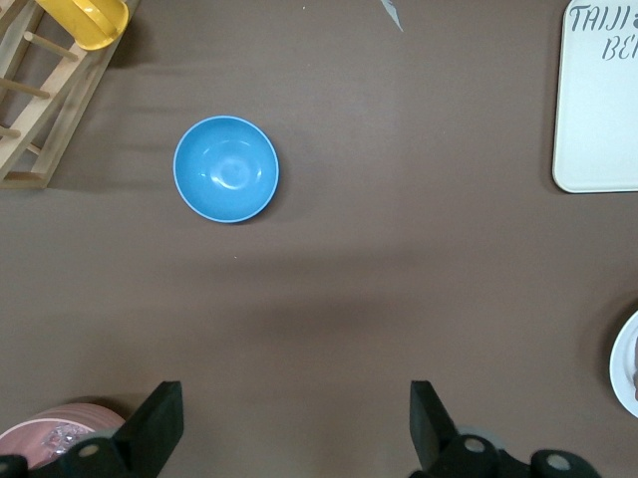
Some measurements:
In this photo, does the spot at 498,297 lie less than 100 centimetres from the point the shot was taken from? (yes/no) yes
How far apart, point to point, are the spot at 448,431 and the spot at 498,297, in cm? 52.0
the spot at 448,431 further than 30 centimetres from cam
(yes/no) no
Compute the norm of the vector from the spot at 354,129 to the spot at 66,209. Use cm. 42.9
